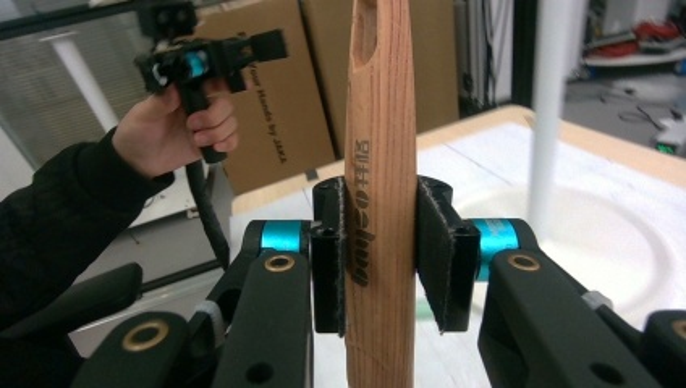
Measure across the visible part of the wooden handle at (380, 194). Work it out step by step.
Physical size ≈ 1.8 cm
Endpoints: (347, 194), (414, 194)
Size in pixels = 414 - 347 = 67 px
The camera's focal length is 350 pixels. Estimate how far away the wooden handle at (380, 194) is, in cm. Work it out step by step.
Distance from the camera = focal length × physical size / size in pixels = 350 × 1.8 / 67 = 9.4 cm
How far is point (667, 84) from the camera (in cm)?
211.3
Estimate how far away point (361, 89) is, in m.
0.089
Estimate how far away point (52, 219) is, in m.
0.349
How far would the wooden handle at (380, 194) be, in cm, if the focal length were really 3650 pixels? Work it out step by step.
Distance from the camera = focal length × physical size / size in pixels = 3650 × 1.8 / 67 = 98.1 cm
